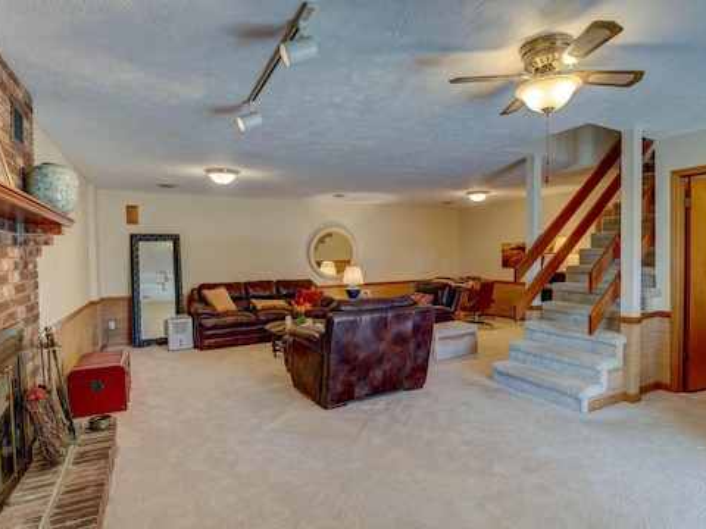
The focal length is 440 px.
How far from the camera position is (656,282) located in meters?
4.00

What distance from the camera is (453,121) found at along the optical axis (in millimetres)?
3350

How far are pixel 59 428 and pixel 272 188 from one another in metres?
4.60

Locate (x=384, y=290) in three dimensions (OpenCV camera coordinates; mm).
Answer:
(665, 531, 9021)

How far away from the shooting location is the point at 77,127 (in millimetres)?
3417

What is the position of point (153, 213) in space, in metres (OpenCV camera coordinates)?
(-3.10, -0.79, 6.95)

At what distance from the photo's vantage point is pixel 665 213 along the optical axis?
3906 millimetres

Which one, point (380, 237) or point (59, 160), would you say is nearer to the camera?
point (59, 160)

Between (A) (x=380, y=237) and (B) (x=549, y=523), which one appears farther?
(A) (x=380, y=237)

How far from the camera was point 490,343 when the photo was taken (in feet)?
20.6

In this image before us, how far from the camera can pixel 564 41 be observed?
2.03 meters

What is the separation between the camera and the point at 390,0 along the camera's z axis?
1.74m

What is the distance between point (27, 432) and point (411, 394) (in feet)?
9.34

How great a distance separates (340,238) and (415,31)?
6.58 m

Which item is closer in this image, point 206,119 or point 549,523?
point 549,523

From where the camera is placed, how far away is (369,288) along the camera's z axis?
28.8 ft

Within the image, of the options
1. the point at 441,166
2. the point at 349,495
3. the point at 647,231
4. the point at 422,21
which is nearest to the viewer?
the point at 422,21

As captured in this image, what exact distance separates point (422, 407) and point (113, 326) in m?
5.16

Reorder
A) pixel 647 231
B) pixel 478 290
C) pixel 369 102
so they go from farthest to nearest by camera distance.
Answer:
pixel 478 290 > pixel 647 231 > pixel 369 102

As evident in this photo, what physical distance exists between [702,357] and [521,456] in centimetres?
250

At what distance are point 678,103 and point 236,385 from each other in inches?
175

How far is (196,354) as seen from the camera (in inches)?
234

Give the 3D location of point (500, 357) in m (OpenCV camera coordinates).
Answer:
(1.86, 1.17, 5.43)
